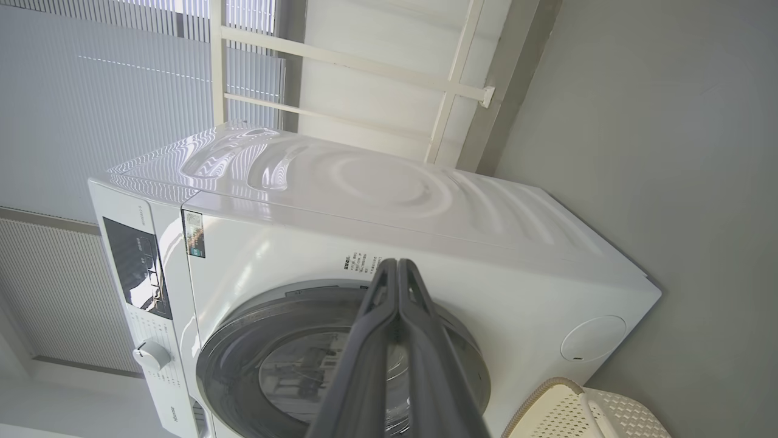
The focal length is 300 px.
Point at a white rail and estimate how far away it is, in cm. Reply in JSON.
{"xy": [447, 84], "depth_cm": 103.8}
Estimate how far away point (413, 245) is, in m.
0.37
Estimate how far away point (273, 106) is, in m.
1.08
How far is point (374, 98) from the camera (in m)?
1.07
